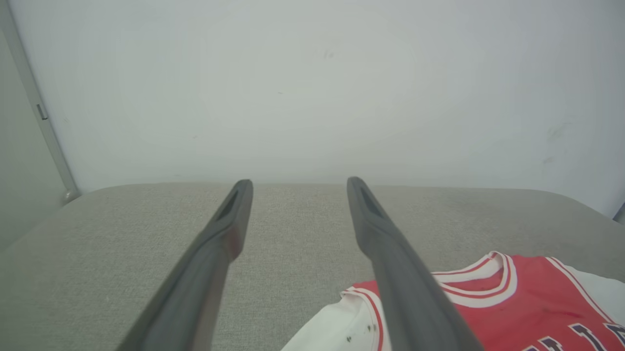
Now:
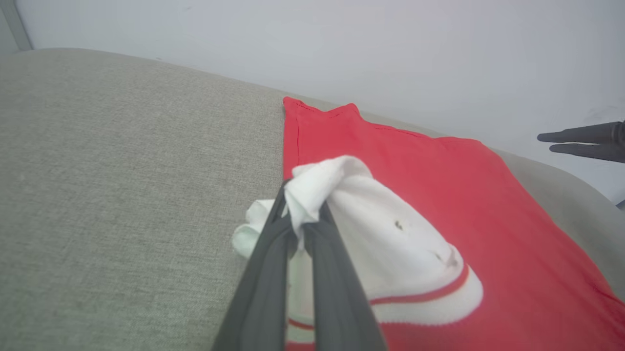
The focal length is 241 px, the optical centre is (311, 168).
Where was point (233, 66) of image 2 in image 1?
[236, 169]
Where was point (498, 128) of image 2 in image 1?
[471, 165]
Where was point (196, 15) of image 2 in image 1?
[202, 139]
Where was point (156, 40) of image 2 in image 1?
[174, 162]
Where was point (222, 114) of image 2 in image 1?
hidden
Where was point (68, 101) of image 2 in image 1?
[124, 235]
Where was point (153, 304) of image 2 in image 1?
out of view
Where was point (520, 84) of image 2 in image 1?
[473, 127]
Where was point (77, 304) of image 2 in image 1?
out of view
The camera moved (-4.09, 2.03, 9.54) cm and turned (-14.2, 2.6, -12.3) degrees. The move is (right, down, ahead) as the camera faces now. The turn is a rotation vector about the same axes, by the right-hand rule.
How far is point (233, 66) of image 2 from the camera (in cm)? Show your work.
Match in image 1: (236, 169)
Lens distortion: small
Corrected for the turn = (236, 169) rotated by (14.2, -2.6, 12.3) degrees = (229, 90)
Shift in y = 90 - 66 = 24 px
Pixels from centre = 90 - 168 = -78 px
Depth = (focal length × move down - pixels from centre × move ahead) / shift = (241 × 2.03 - (-78) × 9.54) / 24 = (489.23 - (-744.12)) / 24 = 1233.35 / 24 = 51.4 cm
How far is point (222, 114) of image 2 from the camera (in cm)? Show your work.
Match in image 1: hidden, so can't triangulate
Depth by eye ≈ 27.0 cm
